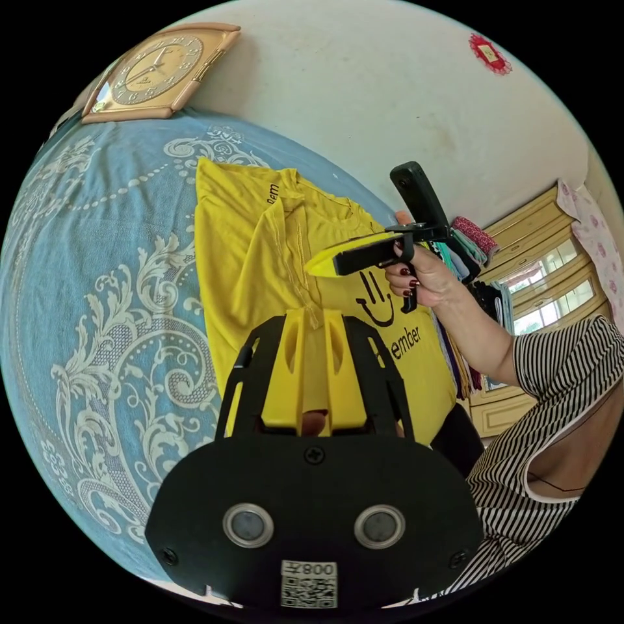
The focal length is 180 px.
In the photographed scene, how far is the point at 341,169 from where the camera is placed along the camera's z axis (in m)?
0.66

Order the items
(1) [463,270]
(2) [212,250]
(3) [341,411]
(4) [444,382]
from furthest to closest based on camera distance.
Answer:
(1) [463,270] > (4) [444,382] > (2) [212,250] > (3) [341,411]

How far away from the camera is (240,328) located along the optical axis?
0.641 feet

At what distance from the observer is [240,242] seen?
0.783 feet

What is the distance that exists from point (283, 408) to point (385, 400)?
4.1 cm

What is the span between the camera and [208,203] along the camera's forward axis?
0.22m

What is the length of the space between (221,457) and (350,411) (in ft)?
0.16

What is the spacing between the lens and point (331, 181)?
20.80 inches

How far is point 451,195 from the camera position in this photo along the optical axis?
2.779 ft

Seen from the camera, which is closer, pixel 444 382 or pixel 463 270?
pixel 444 382

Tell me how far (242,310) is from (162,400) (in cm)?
13.2

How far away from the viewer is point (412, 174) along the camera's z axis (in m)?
0.15

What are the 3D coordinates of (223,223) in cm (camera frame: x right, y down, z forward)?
(-13.2, -13.7, 22.8)

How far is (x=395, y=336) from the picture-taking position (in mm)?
402

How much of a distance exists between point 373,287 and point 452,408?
1.872ft

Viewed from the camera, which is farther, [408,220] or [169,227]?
[408,220]

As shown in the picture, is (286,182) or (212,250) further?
(286,182)

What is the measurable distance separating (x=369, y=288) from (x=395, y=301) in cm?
11.2

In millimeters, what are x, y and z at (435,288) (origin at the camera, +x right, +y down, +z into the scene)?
(146, -35, 192)

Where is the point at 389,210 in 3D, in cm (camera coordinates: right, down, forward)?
(41.0, -57.9, 84.3)

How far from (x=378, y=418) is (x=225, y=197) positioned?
1.121 feet

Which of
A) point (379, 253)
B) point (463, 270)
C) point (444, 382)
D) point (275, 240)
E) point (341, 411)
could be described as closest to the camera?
point (341, 411)

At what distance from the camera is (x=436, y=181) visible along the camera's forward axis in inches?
29.56
